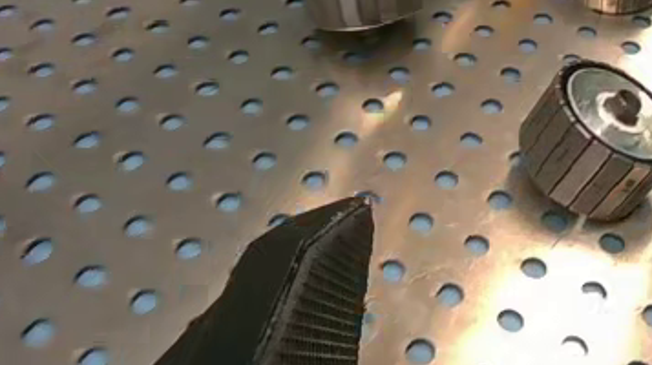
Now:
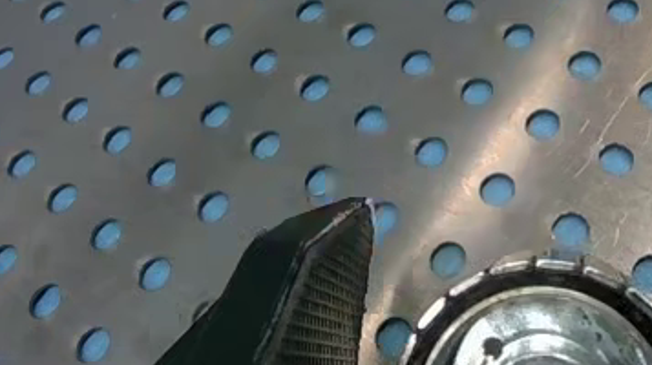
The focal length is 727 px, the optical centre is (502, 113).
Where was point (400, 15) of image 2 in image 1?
[81, 231]
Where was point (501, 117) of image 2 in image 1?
[165, 324]
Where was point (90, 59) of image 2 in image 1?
out of view
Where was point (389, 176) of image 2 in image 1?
out of view
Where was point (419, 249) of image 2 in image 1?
out of view
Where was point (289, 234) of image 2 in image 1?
on the gripper
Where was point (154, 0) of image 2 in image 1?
out of view
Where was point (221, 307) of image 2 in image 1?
on the gripper
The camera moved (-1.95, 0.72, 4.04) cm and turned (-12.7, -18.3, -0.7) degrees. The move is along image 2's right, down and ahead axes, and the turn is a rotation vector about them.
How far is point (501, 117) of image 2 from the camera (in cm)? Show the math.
In image 1: (165, 324)
Lens distortion: small
With the camera's turn undone = (165, 324) rotated by (12.7, 18.3, 0.7) degrees = (424, 143)
Parallax in x = 424 - 501 = -77 px
Pixels from centre = 424 - 502 = -78 px
Depth = (focal length * move right - pixels from centre * move ahead) / parallax = (727 * (-1.95) - (-78) * 4.04) / (-77) = (-1417.65 - (-315.12)) / (-77) = -1102.53 / (-77) = 14.3 cm
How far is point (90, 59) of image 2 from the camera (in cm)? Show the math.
In image 1: out of view, so can't triangulate
Depth ~ 16.5 cm
